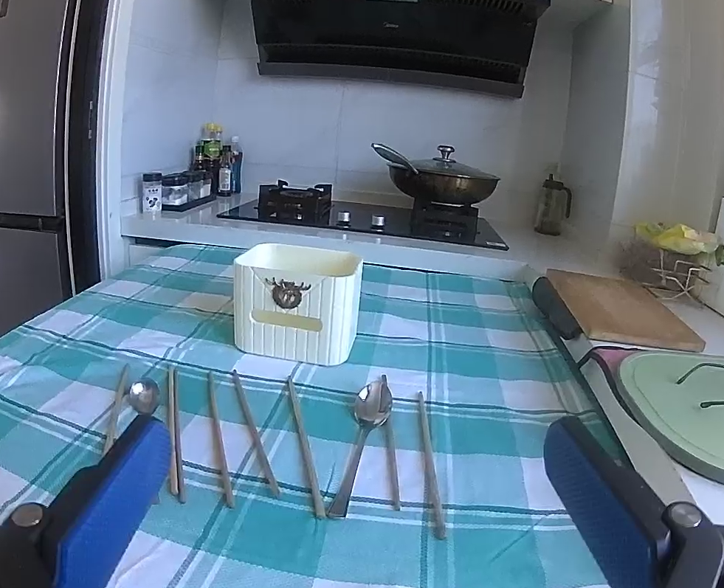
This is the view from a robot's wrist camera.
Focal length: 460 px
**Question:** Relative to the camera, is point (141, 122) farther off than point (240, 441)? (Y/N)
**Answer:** Y.

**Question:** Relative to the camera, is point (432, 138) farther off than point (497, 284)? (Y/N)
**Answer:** Y.

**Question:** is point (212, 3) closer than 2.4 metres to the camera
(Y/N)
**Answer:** Y.

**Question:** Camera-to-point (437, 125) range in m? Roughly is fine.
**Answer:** 1.44

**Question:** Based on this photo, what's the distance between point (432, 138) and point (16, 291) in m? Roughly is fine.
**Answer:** 1.46

